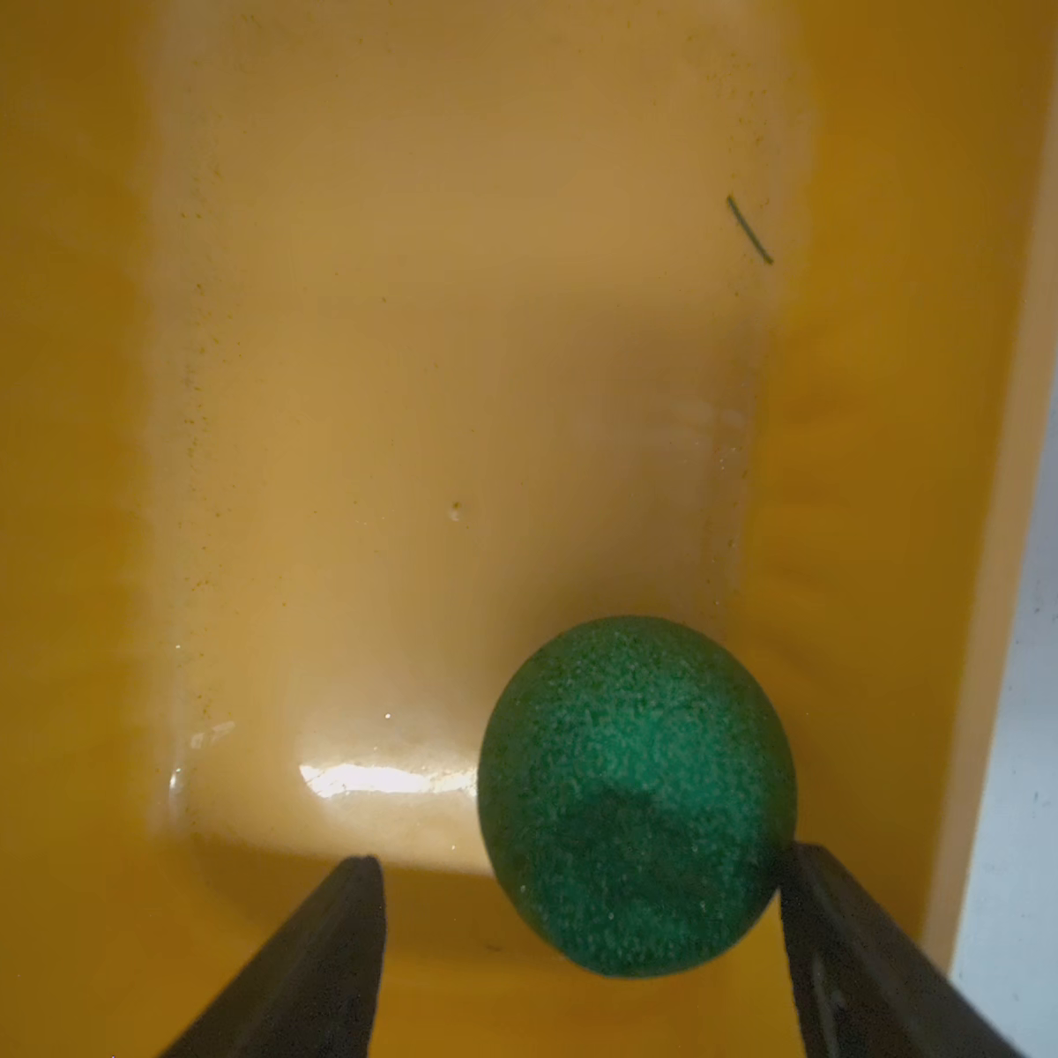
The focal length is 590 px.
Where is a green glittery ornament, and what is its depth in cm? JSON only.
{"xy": [633, 765], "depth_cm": 8.7}
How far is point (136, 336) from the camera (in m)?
0.13
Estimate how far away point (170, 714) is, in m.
0.14
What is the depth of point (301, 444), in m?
0.14
